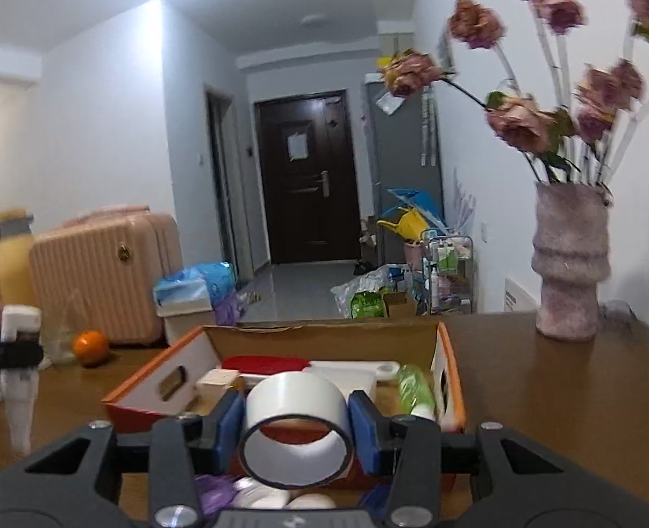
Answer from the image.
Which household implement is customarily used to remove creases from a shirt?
A clothes iron.
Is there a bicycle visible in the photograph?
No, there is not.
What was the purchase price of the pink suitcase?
The photograph does not show what the suitcase cost.
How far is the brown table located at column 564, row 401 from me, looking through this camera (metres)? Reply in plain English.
The brown table located at column 564, row 401 has a depth from the camera of 0.38 m.
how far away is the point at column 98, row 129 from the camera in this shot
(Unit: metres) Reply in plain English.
From the lens, the point at column 98, row 129 is about 2.78 m away.
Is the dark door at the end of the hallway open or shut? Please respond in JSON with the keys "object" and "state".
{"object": "dark door", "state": "shut"}
